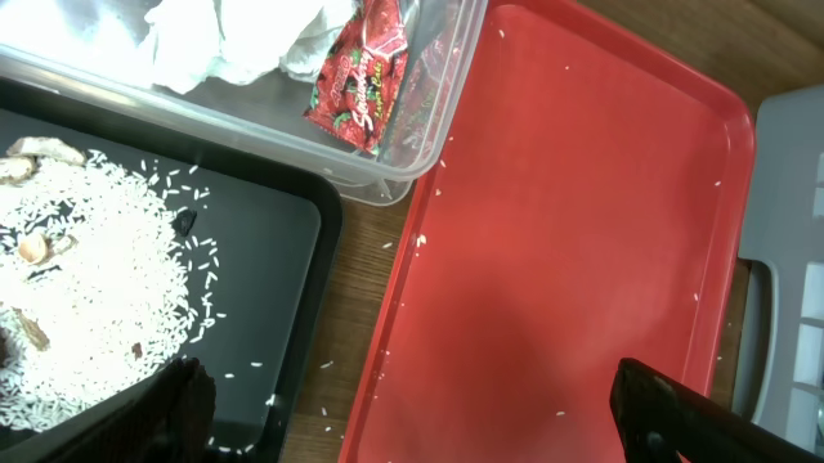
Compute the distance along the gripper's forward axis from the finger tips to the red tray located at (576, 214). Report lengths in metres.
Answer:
0.238
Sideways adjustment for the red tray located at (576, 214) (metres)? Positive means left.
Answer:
-0.131
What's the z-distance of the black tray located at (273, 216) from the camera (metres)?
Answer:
0.267
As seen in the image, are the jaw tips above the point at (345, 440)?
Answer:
yes
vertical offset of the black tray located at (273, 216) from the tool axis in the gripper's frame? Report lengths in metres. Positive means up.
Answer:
-0.036
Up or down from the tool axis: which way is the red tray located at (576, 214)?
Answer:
down
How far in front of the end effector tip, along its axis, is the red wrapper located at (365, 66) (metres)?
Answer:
0.222
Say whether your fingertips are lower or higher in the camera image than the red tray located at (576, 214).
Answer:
lower
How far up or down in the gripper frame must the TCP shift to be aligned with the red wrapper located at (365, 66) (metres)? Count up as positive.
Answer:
+0.050
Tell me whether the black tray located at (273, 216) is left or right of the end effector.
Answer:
left
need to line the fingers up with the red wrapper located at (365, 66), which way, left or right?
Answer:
left
